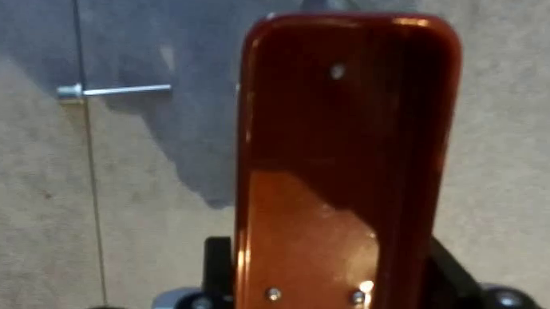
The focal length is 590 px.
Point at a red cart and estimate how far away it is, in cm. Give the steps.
Position in the image: (346, 171)
Opposite edges: (236, 192), (436, 207)
Apparent size = sqrt((436 - 236)^2 + (207 - 192)^2) = 201 px
Real size ≈ 4.8 cm
Depth = focal length * real size / apparent size = 590 * 4.8 / 201 = 14.1 cm
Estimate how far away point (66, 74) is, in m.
0.20
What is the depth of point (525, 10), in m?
0.19
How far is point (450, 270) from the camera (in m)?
0.14
